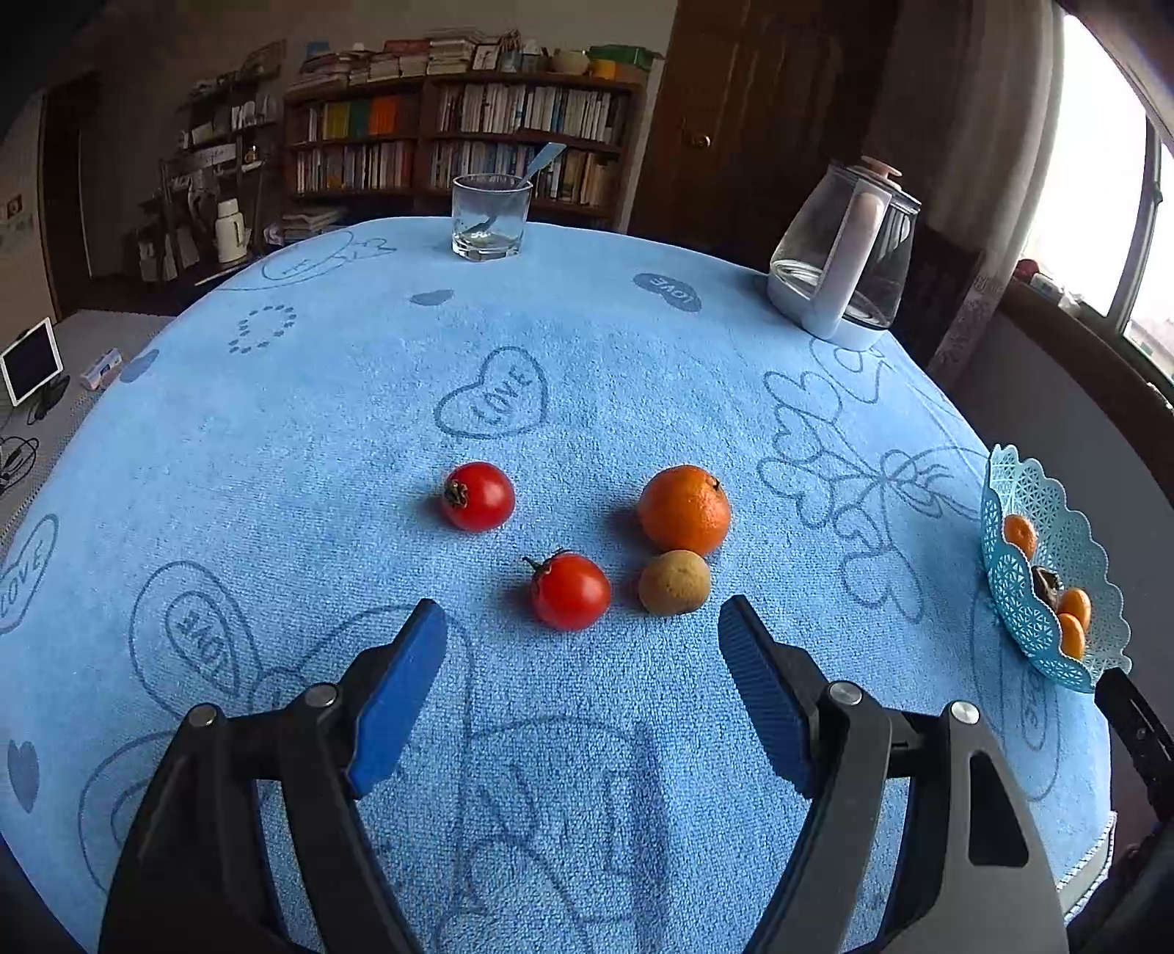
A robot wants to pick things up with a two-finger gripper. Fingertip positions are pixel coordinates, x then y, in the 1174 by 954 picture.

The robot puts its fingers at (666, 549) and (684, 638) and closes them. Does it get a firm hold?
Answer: Yes

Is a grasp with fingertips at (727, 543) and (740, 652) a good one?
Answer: No

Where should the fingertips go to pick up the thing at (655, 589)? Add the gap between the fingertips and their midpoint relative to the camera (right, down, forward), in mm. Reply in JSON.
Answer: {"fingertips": [[620, 558], [722, 627]], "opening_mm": 48, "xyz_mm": [34, 41, 167]}

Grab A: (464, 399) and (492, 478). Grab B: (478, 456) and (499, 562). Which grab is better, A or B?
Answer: B

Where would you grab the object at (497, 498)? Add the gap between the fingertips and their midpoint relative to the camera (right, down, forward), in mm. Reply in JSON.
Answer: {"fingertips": [[429, 509], [529, 502]], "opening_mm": 41, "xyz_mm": [-41, 9, 178]}

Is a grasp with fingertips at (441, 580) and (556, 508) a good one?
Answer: No

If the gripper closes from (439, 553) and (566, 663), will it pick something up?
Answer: No

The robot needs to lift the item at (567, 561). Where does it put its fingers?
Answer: [[507, 547], [632, 655]]

